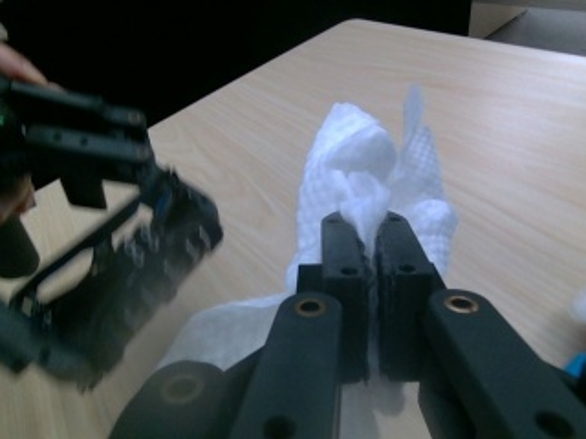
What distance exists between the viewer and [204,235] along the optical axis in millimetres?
154

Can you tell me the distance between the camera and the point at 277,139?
42.9cm

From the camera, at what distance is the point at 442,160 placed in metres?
0.33

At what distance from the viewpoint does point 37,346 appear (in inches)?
4.91

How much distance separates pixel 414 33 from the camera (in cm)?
52.2

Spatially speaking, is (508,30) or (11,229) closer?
(11,229)

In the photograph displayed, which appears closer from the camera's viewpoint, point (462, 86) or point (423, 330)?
point (423, 330)

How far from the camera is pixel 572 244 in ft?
0.78

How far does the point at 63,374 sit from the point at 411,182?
0.13 metres

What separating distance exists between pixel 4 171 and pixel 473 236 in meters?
0.26

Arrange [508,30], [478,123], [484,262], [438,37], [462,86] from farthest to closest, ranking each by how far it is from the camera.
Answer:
[508,30], [438,37], [462,86], [478,123], [484,262]

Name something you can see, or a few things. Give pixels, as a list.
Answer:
- crumpled white wipe [359, 169]

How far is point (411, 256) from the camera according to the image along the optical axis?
0.261 ft

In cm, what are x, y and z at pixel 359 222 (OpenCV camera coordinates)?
(1.7, 0.1, 9.6)

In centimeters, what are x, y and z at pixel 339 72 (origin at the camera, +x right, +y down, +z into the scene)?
(6.0, -18.8, 50.3)

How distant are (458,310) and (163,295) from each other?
10.6 cm

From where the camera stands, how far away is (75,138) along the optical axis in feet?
0.58

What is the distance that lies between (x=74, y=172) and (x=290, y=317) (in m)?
0.15
